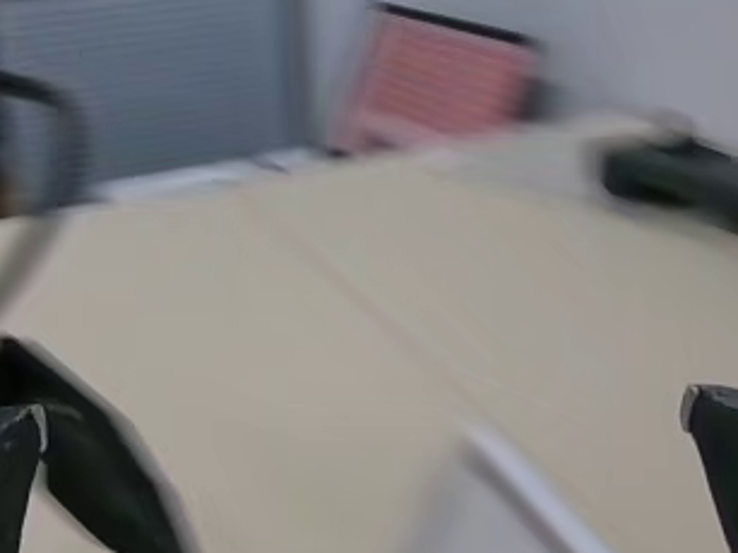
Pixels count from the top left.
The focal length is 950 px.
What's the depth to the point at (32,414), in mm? I'd say 97 millimetres.
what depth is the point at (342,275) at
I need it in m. The depth is 0.690 metres.
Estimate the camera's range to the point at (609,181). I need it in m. It's about 0.842 metres away.
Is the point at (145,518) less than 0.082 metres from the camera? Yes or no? no
